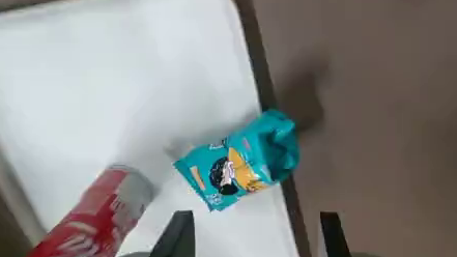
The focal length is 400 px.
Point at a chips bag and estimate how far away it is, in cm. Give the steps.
Location: (236, 165)
Opposite edges: (229, 134), (258, 191)
Apparent size = sqrt((258 - 229)^2 + (191 - 134)^2) = 64 px
True size ≈ 4.6 cm
Distance from the camera = focal length * true size / apparent size = 400 * 4.6 / 64 = 28.7 cm
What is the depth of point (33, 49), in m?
0.339
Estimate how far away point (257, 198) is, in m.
0.366
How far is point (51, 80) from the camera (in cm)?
34.8
